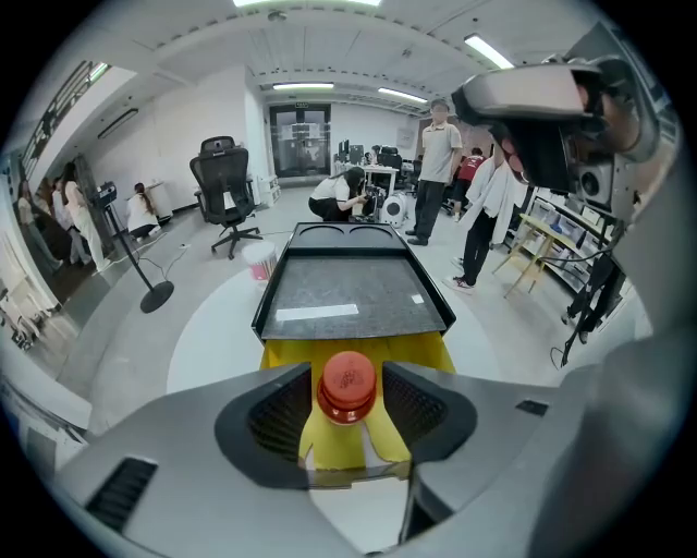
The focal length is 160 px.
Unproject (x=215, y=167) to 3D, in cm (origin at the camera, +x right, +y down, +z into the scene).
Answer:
(-117.5, -97.0, 103.7)

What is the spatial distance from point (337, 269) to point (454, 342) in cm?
21.4

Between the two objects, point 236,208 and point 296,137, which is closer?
point 236,208

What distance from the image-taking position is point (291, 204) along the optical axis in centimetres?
324.4

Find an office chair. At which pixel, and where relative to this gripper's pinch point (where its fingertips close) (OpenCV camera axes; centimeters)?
(223,202), offset (-121.4, -78.2, 116.6)

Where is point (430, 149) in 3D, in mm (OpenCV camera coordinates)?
(841, -1316, 1334)

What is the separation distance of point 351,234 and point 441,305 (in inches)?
7.90

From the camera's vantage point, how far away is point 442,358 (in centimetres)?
15.1

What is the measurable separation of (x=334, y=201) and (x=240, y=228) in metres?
1.60

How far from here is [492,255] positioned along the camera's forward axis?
6.282 feet

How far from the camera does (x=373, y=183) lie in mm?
3454

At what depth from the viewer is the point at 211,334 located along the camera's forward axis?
208 mm

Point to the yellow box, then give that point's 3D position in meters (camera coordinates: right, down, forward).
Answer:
(425,354), at (0.091, 0.093, 0.176)

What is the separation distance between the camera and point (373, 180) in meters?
3.42

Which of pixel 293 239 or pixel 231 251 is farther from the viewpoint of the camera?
pixel 231 251

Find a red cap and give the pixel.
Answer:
[346, 385]

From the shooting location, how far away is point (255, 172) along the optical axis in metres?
2.74

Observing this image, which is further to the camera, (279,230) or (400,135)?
(400,135)

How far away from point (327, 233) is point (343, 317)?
0.604 ft

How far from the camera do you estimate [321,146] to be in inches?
171.04
